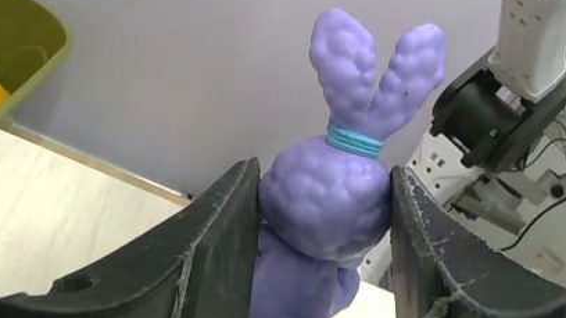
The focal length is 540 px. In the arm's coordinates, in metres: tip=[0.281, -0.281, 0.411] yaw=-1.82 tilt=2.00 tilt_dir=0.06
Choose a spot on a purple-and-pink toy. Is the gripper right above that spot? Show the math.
Purple-and-pink toy: pixel (325, 190)
Where the gripper would land: (324, 173)
Gap right in the image ≈ -0.002 m
Gap up in the image ≈ -0.017 m
Image right, in the arm's axes = (cos(yaw), sin(yaw)) = (cos(-1.82), sin(-1.82)) = (-0.247, -0.969)
Image up, in the arm's axes = (-sin(yaw), cos(yaw)) = (0.969, -0.247)
Move = gap right × image right + gap up × image up = -0.002 × (-0.247, -0.969) + (-0.017) × (0.969, -0.247) = (-0.016, 0.006) m
Goal = tip + move = (0.281, -0.281) + (-0.016, 0.006) = (0.265, -0.275) m
Length of the move = √((-0.016)² + 0.006²) = 0.017 m
Lined up (within 0.02 m)? 0.017 < 0.02, so yes
